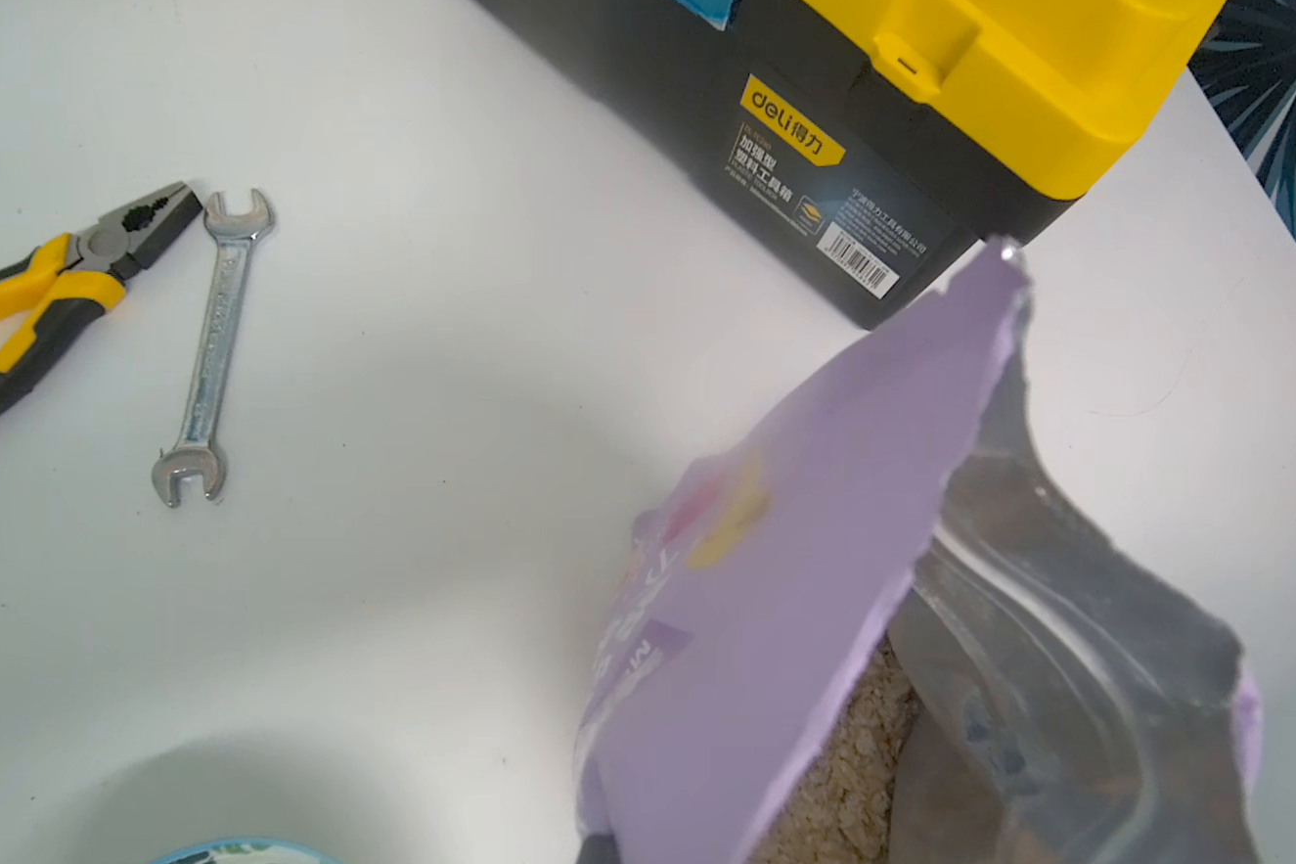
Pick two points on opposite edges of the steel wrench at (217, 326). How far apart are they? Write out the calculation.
True size ≈ 12.3 cm
Edge pixels: (188, 475), (239, 215)
Size in the image = sqrt((239 - 188)^2 + (475 - 215)^2) = 265 px
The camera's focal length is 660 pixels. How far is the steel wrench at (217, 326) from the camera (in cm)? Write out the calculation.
Depth = focal length * true size / size in the image = 660 * 12.3 / 265 = 30.6 cm
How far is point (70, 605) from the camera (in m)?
0.267
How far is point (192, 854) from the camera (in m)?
0.207
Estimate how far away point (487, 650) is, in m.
0.288
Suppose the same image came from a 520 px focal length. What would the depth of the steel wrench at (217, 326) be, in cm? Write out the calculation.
Depth = focal length * true size / size in the image = 520 * 12.3 / 265 = 24.1 cm
